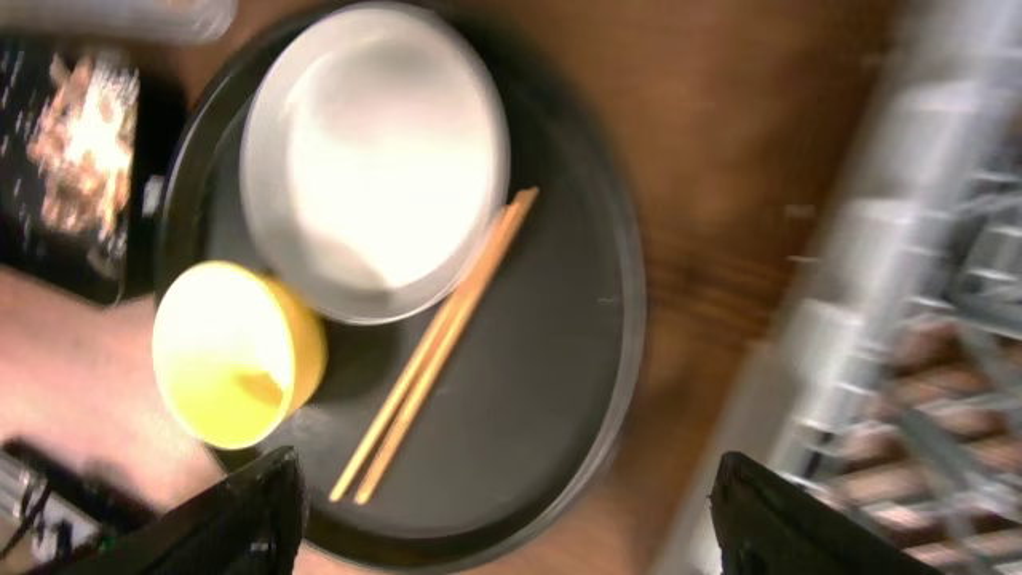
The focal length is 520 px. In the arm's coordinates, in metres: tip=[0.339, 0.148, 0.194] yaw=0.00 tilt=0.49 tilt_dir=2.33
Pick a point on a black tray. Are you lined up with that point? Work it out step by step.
Black tray: at (508, 444)
Going straight down, the gripper lands at: (634, 327)
Offset right in the image ≈ -0.075 m
Offset up in the image ≈ -0.079 m
Image right, in the arm's axes = (cos(yaw), sin(yaw)) = (cos(0.00), sin(0.00)) = (1.000, 0.000)
Image up, in the arm's axes = (-sin(yaw), cos(yaw)) = (0.000, 1.000)
Move = offset right × image right + offset up × image up = -0.075 × (1.000, 0.000) + (-0.079) × (0.000, 1.000) = (-0.075, -0.079) m
New position = tip + move = (0.339, 0.148) + (-0.075, -0.079) = (0.264, 0.069) m
Length of the move = √((-0.075)² + (-0.079)²) = 0.109 m
Lined up (within 0.02 m)? 0.109 ≥ 0.02, so no
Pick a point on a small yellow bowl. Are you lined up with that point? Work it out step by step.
Small yellow bowl: at (240, 341)
Going straight down, the gripper lands at: (634, 327)
Offset right in the image ≈ -0.291 m
Offset up in the image ≈ -0.031 m
Image right, in the arm's axes = (cos(yaw), sin(yaw)) = (cos(0.00), sin(0.00)) = (1.000, 0.000)
Image up, in the arm's axes = (-sin(yaw), cos(yaw)) = (0.000, 1.000)
Move = offset right × image right + offset up × image up = -0.291 × (1.000, 0.000) + (-0.031) × (0.000, 1.000) = (-0.291, -0.031) m
New position = tip + move = (0.339, 0.148) + (-0.291, -0.031) = (0.048, 0.117) m
Length of the move = √((-0.291)² + (-0.031)²) = 0.293 m
Lined up (within 0.02 m)? 0.293 ≥ 0.02, so no
